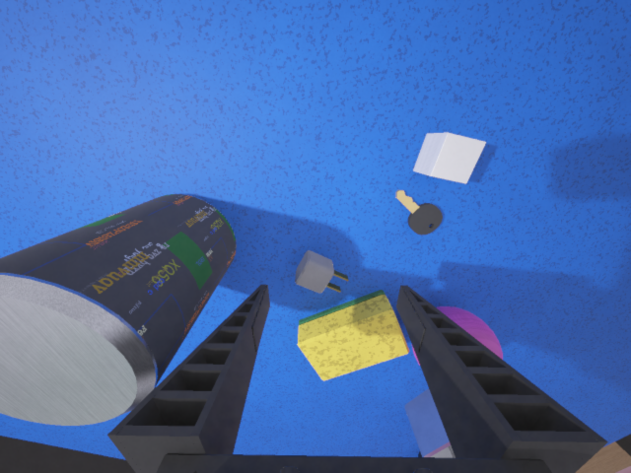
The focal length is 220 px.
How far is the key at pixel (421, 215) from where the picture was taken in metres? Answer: 0.169 m.
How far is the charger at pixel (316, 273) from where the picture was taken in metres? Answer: 0.165 m.
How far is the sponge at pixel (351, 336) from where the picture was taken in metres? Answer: 0.185 m.
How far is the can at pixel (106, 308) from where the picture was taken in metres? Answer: 0.070 m.
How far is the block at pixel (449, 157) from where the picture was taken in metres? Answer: 0.132 m.
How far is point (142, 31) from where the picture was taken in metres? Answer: 0.123 m.
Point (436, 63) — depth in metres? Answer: 0.133 m.
